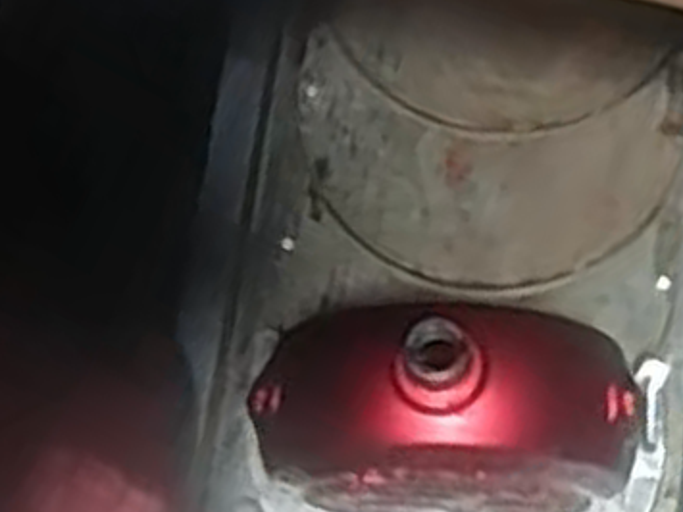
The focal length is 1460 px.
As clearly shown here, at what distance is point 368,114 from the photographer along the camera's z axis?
26.69 inches

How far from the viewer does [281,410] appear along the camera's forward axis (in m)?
0.52

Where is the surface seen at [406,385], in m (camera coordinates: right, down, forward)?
(0.022, 0.043, 0.483)

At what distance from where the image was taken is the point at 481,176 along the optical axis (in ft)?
2.19

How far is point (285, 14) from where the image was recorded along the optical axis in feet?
2.30

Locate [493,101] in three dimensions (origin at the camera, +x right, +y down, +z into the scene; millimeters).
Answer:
(71, -72, 680)

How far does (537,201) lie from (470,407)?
0.20m

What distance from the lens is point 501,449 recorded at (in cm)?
48.9

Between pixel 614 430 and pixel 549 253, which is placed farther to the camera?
pixel 549 253

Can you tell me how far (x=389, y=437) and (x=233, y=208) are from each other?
0.21 meters

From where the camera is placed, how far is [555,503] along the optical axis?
54.9 cm

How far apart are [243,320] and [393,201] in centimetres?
8.9

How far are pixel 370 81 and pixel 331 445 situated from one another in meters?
0.23

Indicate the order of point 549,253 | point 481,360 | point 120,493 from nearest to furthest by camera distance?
point 120,493
point 481,360
point 549,253

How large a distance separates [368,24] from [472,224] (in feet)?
0.36

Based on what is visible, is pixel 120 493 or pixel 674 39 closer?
pixel 120 493

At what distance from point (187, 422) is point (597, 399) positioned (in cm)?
20.7

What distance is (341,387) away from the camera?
500 millimetres

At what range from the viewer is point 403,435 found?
490mm

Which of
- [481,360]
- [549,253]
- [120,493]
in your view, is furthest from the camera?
[549,253]

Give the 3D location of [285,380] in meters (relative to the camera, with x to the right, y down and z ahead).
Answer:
(-0.020, 0.045, 0.523)

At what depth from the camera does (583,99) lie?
2.205 feet

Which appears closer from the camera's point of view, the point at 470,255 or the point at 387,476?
the point at 387,476
